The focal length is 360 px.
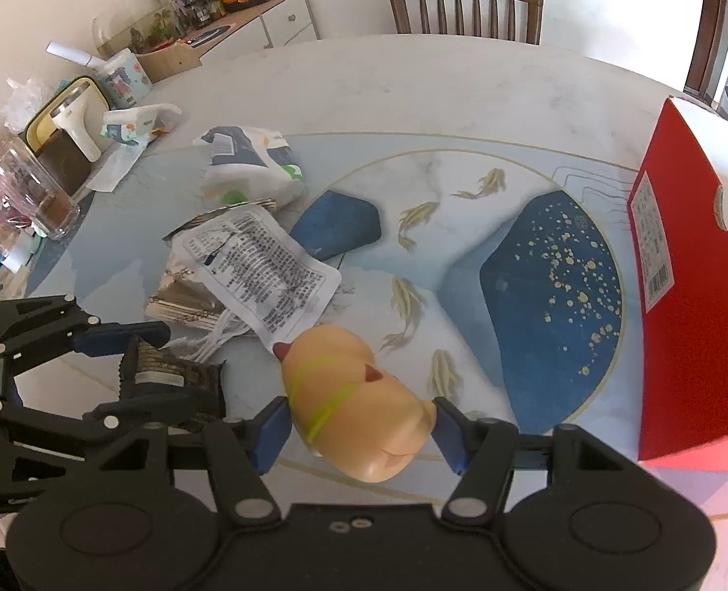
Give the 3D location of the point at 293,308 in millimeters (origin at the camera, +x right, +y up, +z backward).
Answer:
(-45, -8, -228)

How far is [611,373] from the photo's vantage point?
7.00 inches

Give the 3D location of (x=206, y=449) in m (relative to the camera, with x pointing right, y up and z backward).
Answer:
(-0.038, -0.037, -0.077)

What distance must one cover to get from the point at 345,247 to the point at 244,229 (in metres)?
0.073

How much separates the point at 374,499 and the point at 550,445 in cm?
12.4

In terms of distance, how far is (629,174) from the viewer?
10.00 inches

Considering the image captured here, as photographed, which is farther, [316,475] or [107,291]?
[107,291]

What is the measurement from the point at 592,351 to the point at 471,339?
0.078 meters

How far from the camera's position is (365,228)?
0.265 metres

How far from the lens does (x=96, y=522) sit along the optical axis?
0.039m

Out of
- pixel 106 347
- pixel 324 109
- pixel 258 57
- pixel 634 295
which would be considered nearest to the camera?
pixel 106 347

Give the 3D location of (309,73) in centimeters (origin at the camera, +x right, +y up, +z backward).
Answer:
(-7.5, 31.2, -43.6)

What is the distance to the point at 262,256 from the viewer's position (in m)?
0.224

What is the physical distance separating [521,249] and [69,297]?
0.975 feet

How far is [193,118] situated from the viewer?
44.4 centimetres

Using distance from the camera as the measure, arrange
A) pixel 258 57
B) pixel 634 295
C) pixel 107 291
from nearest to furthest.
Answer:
pixel 634 295
pixel 107 291
pixel 258 57

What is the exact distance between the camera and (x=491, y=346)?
202mm

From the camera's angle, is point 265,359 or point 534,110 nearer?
point 265,359

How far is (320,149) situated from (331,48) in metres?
0.298

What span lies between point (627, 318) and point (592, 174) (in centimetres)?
14.1

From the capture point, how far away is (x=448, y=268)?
23.4 centimetres

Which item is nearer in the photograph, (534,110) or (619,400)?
(619,400)

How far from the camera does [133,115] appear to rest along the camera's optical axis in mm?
369
